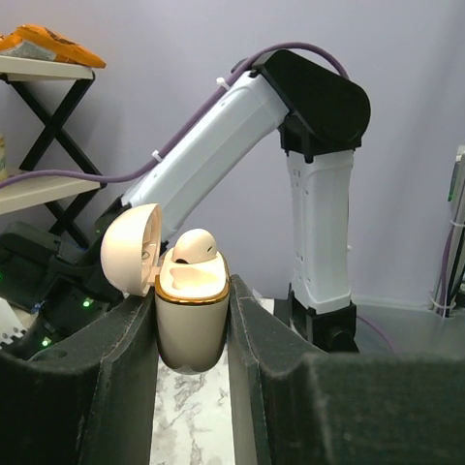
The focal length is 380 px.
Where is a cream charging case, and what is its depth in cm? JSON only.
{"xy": [192, 293], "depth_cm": 10.7}
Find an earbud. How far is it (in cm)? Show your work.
Pixel: (196, 246)
Edges: (174, 246), (216, 246)
Size in pixels = 216 - 174 = 42 px
Real size: about 1.4 cm
Depth = focal length * real size / size in pixels = 380 * 1.4 / 42 = 12.7 cm
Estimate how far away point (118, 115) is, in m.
0.794
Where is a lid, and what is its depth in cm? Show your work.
Pixel: (132, 241)
Edges: (101, 247), (159, 250)
Size in pixels = sqrt((159 - 101)^2 + (250 - 247)^2) = 58 px
Real size: about 1.8 cm
Depth = focal length * real size / size in pixels = 380 * 1.8 / 58 = 11.8 cm
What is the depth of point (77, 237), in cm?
85.2
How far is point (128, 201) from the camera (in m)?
0.374
